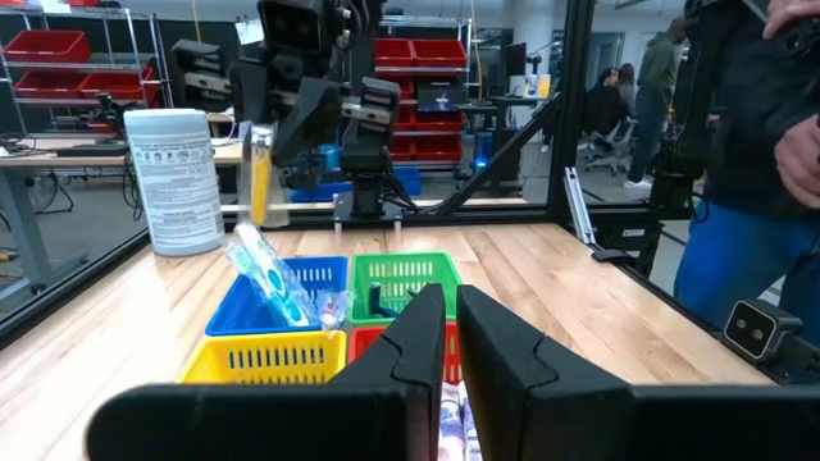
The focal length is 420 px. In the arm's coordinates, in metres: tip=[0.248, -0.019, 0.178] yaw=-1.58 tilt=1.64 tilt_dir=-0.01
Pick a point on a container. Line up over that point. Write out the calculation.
Container: pixel (297, 357)
Spot straight below the gripper: below the image
Gap right in the image: about -0.103 m
Gap up in the image: about 0.193 m
Image right, in the arm's axes = (cos(yaw), sin(yaw)) = (cos(-1.58), sin(-1.58)) = (-0.009, -1.000)
Image up, in the arm's axes = (-sin(yaw), cos(yaw)) = (1.000, -0.009)
Move = gap right * image right + gap up * image up = -0.103 * (-0.009, -1.000) + 0.193 * (1.000, -0.009) = (0.194, 0.101) m
Goal = tip + move = (0.248, -0.019) + (0.194, 0.101) = (0.442, 0.082) m
Length of the move = sqrt(0.194^2 + 0.101^2) = 0.219 m
Lined up already (within 0.02 m)? 0.219 >= 0.02, so no
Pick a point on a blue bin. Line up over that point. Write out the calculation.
Blue bin: pixel (244, 318)
Spot straight below the gripper: below the image
Gap right in the image: about -0.168 m
Gap up in the image: about 0.250 m
Image right, in the arm's axes = (cos(yaw), sin(yaw)) = (cos(-1.58), sin(-1.58)) = (-0.009, -1.000)
Image up, in the arm's axes = (-sin(yaw), cos(yaw)) = (1.000, -0.009)
Move = gap right * image right + gap up * image up = -0.168 * (-0.009, -1.000) + 0.250 * (1.000, -0.009) = (0.252, 0.166) m
Goal = tip + move = (0.248, -0.019) + (0.252, 0.166) = (0.500, 0.147) m
Length of the move = sqrt(0.252^2 + 0.166^2) = 0.302 m
Lined up already (within 0.02 m)? 0.302 >= 0.02, so no
